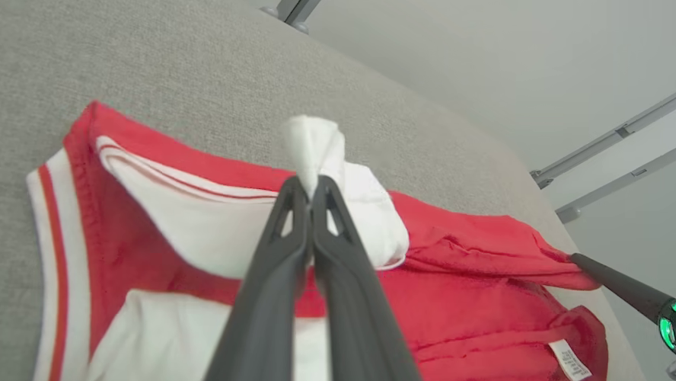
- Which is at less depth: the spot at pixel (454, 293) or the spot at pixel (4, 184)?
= spot at pixel (4, 184)
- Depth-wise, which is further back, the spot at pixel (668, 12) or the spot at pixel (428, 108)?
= spot at pixel (668, 12)
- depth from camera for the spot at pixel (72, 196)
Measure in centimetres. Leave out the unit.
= 14.7
